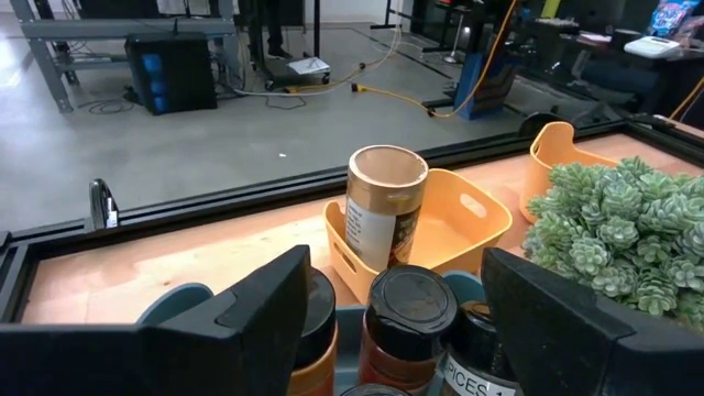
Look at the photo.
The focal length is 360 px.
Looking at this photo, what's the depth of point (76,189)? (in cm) approximately 179.3 cm
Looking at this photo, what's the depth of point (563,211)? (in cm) approximately 25.9 cm
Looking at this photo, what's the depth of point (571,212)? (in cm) approximately 25.6 cm
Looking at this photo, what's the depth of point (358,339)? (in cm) approximately 24.2 cm
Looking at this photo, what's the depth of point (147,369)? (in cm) approximately 3.8 cm
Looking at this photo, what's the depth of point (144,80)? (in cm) approximately 237.3 cm
